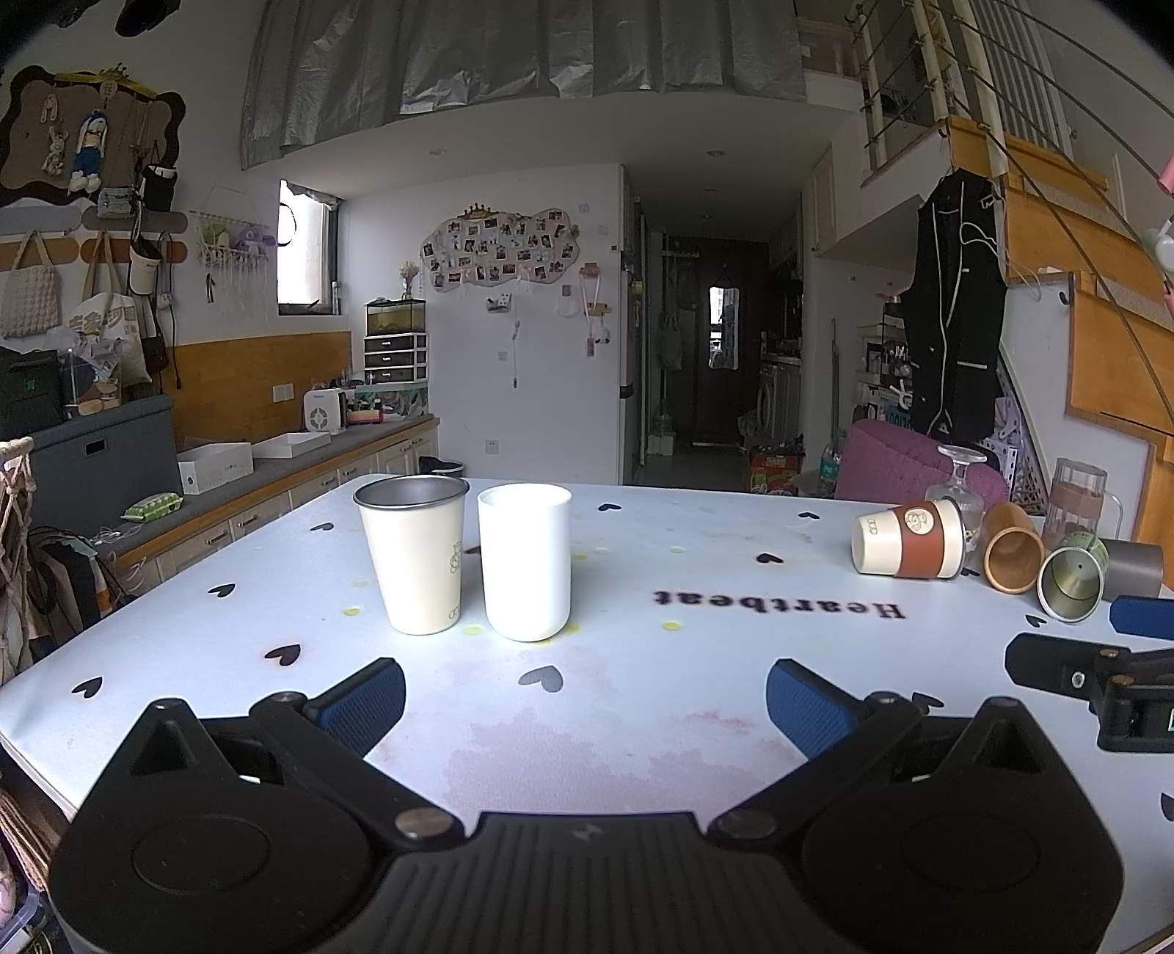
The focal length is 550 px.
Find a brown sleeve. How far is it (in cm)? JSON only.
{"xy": [910, 539], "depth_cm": 43.1}
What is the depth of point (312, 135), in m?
1.643
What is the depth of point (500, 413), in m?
2.963
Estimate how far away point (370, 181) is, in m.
2.377
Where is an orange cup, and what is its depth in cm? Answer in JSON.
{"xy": [1012, 547], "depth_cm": 44.5}
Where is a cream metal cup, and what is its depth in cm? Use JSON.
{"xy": [416, 551], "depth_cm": 34.7}
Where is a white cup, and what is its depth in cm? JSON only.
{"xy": [525, 559], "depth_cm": 34.5}
